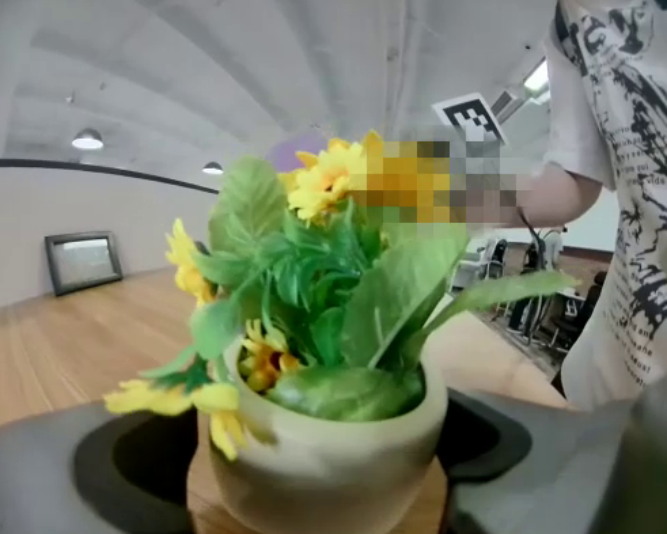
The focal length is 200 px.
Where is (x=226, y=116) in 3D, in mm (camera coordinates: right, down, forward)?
(-2295, -3424, 3686)

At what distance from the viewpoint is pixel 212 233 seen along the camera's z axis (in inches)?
3.40

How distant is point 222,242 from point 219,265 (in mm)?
14

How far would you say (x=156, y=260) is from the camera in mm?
437

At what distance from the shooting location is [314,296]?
81mm

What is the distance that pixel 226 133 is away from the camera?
430.9 cm

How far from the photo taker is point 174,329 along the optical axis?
0.194 m

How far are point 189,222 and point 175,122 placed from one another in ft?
17.096

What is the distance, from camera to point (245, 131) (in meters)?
4.370

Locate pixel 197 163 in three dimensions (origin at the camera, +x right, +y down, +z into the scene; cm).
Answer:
(-369.2, -296.4, 472.6)

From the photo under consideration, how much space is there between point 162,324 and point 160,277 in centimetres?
25.2

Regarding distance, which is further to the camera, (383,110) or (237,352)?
(383,110)

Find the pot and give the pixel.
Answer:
[329,446]

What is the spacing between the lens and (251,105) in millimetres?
3509

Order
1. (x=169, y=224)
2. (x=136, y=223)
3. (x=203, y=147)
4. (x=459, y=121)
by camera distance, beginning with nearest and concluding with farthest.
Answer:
(x=459, y=121) → (x=136, y=223) → (x=169, y=224) → (x=203, y=147)

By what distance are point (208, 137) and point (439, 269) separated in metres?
6.264

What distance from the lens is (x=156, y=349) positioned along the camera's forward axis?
150 mm
